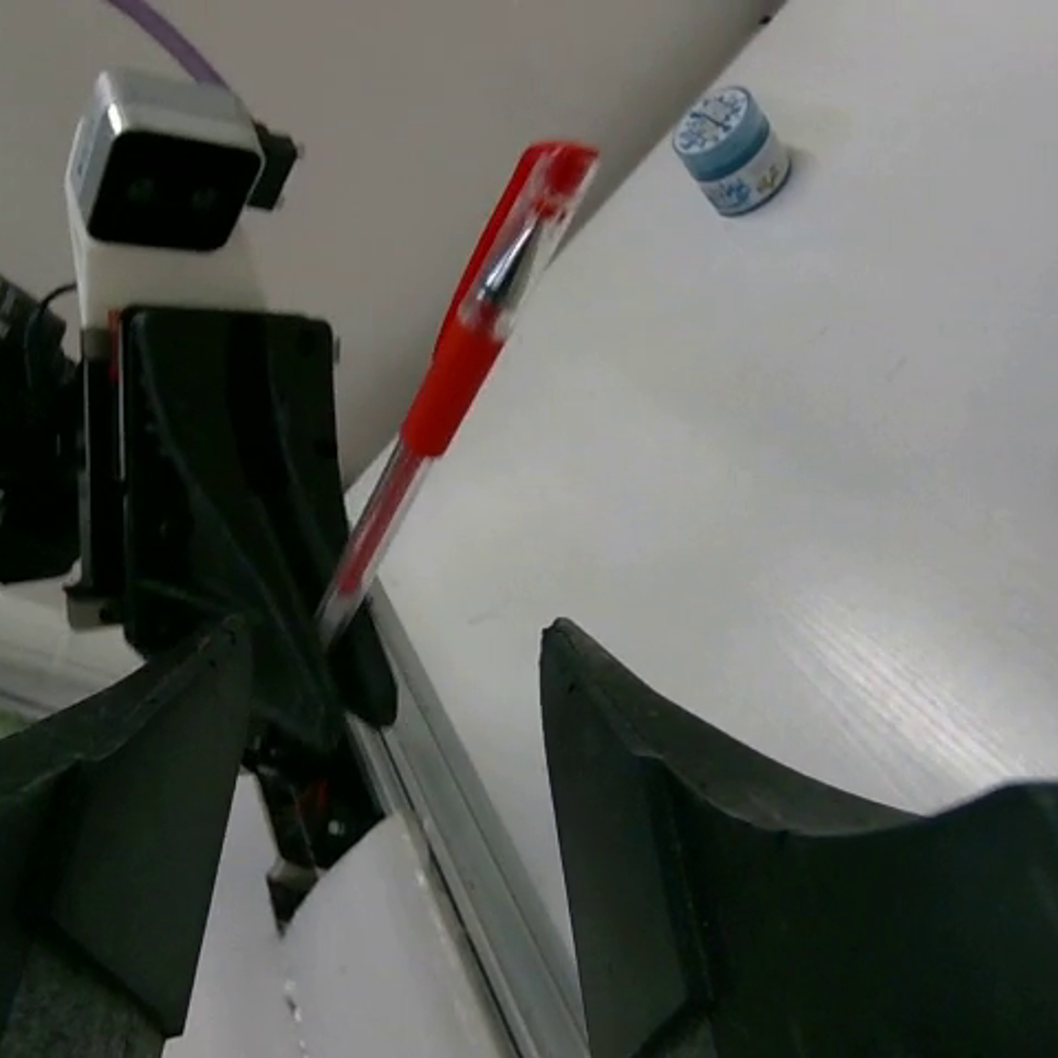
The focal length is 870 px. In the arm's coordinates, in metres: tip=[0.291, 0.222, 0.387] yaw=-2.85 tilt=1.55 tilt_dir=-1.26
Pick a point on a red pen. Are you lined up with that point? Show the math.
Red pen: pixel (527, 225)
Where the gripper would land, going straight down: (982, 975)
Error right in the image ~ 0.047 m (measured parallel to the ground, though from here the point appears left of the landing spot)
Error up in the image ~ 0.052 m
Image right, in the arm's axes = (cos(yaw), sin(yaw)) = (cos(-2.85), sin(-2.85)) = (-0.958, -0.287)
Image up, in the arm's axes = (-sin(yaw), cos(yaw)) = (0.287, -0.958)
Move = error right * image right + error up * image up = 0.047 * (-0.958, -0.287) + 0.052 * (0.287, -0.958) = (-0.030, -0.063) m
New position = tip + move = (0.291, 0.222) + (-0.030, -0.063) = (0.261, 0.159) m
Length of the move = sqrt((-0.030)**2 + (-0.063)**2) = 0.070 m
Lined up (within 0.02 m)? 0.070 >= 0.02, so no
